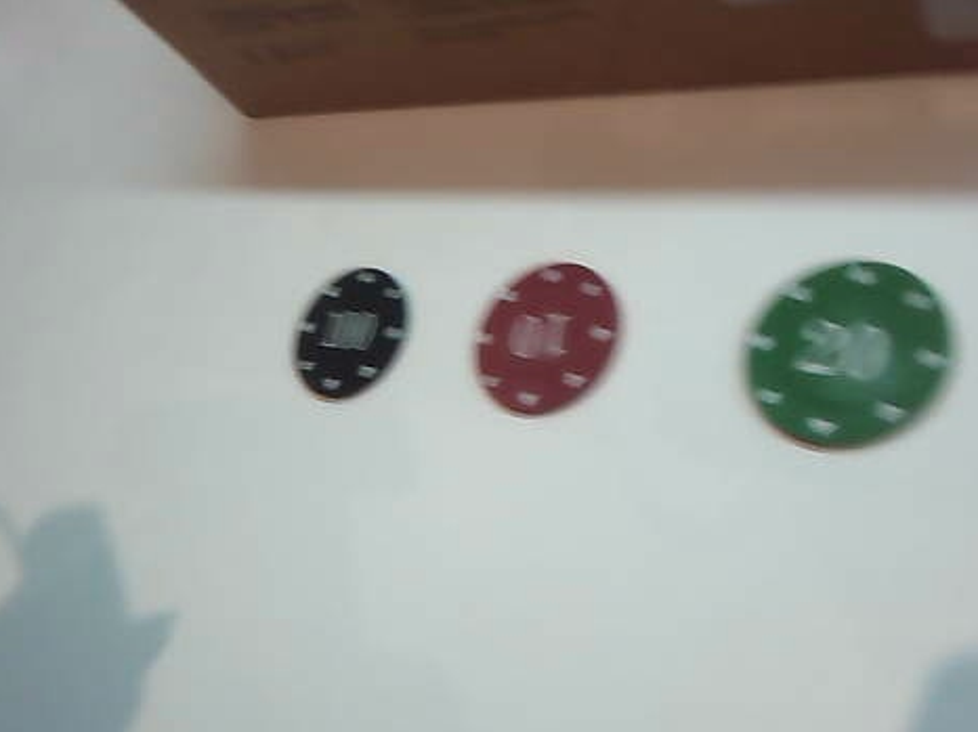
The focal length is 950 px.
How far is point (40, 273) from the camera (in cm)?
36.3
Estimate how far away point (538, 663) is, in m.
0.202
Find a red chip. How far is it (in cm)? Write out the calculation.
Pixel: (550, 330)
Edge pixels: (512, 410), (583, 268)
Size in the image = sqrt((583 - 512)^2 + (410 - 268)^2) = 159 px
Real size ≈ 3.8 cm
Distance = focal length * real size / size in the image = 950 * 3.8 / 159 = 22.7 cm
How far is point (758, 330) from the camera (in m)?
0.200
